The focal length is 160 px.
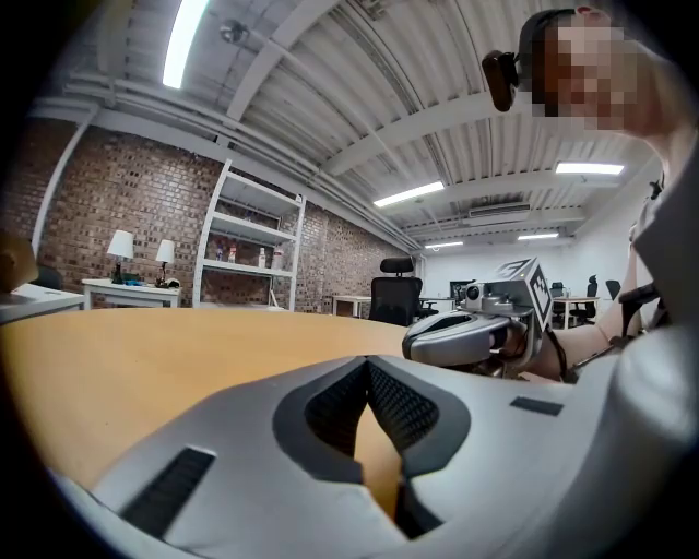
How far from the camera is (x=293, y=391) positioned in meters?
0.07

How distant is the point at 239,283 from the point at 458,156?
352.4cm

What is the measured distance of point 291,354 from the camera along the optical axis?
0.855ft

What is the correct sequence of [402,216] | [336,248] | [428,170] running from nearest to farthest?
[428,170]
[336,248]
[402,216]

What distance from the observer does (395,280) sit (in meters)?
1.49

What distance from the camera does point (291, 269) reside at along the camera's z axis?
93.36 inches

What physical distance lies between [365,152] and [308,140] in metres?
0.86

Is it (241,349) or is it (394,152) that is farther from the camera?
(394,152)

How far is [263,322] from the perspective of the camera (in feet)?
1.53

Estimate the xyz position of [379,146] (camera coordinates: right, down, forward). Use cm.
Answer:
(20.2, -155.8, 172.7)

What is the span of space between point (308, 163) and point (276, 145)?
485mm

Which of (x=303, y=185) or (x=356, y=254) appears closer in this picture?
(x=303, y=185)

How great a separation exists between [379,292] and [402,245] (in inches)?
150.44

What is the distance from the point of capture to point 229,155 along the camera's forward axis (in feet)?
5.01

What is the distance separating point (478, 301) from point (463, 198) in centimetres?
334.6

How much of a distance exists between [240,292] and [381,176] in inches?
112.44

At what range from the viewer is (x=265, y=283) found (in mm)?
2008

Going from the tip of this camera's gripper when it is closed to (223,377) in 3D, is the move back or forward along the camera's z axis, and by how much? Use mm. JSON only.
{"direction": "forward", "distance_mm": 40}

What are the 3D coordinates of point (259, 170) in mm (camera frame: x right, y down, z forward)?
(-1475, -1457, 1887)

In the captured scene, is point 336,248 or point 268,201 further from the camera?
point 336,248

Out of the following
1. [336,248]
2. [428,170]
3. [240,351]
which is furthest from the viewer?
[336,248]

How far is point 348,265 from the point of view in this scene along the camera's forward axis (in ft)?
11.24

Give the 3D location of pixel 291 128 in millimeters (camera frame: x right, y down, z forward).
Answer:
(-953, -1920, 1648)

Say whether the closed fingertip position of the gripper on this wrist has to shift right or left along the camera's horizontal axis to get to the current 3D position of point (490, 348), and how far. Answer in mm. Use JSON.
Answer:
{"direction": "right", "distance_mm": 112}

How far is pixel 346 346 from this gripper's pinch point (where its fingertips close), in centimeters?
24.2

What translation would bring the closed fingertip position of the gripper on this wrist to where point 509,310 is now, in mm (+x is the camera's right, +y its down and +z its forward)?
(141, -15, 22)

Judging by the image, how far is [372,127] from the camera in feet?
5.56
